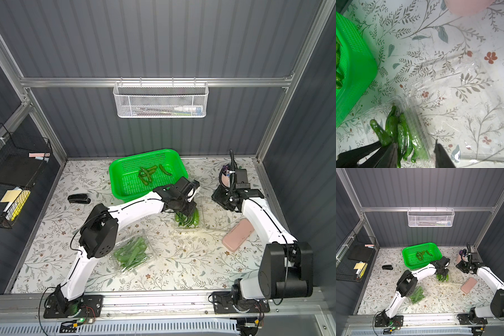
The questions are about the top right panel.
1. Estimate the camera's range to the surface at (417, 148). Answer in centimeters.
23.9 cm
2. Estimate the camera's range to the surface at (379, 6). Answer in centimeters.
29.5 cm
3. Estimate the camera's range to the surface at (499, 160). Answer in centimeters.
18.2 cm
